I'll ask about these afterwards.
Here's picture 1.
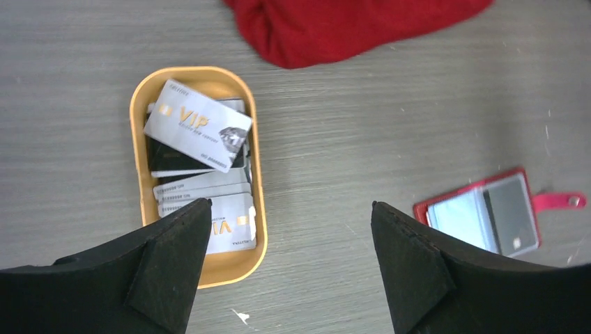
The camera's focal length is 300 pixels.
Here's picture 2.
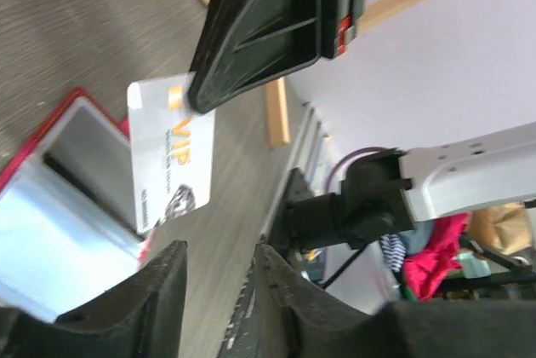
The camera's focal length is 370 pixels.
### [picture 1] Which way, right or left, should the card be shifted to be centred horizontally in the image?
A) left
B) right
B

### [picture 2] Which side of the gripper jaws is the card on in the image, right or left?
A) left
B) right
A

